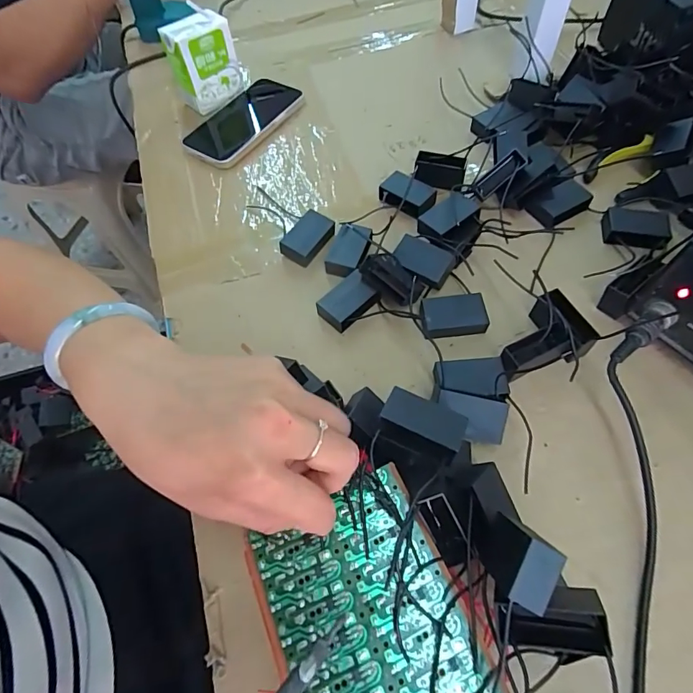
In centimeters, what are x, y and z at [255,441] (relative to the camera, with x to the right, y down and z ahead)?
(-3.8, 3.9, 19.0)

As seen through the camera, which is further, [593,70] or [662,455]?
[593,70]

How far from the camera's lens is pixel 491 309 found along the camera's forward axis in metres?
0.366

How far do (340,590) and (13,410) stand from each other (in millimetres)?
767

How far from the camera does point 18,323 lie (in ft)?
1.028

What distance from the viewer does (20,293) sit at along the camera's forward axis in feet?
1.013

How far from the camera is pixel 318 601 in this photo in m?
0.246

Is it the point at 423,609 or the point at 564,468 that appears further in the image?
the point at 564,468

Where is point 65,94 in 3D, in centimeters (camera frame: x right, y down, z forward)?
(-49.2, -44.3, 73.6)

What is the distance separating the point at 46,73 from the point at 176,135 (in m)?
0.347

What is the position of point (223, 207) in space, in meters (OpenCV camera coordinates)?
(-0.123, -0.140, 0.428)

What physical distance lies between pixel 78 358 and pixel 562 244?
14.98 inches

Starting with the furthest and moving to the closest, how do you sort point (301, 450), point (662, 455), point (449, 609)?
1. point (662, 455)
2. point (449, 609)
3. point (301, 450)

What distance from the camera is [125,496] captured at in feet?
2.507

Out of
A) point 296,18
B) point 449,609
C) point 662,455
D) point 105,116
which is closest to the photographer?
point 449,609

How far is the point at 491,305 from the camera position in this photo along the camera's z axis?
36.8 cm

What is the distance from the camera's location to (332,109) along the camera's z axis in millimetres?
521

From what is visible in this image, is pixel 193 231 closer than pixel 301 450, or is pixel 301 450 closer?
pixel 301 450

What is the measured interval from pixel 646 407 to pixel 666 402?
16 mm

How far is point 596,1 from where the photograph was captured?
600 millimetres

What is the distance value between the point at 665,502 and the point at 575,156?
350 mm

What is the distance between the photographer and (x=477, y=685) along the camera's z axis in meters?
0.227

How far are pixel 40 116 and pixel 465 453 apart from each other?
2.957 feet
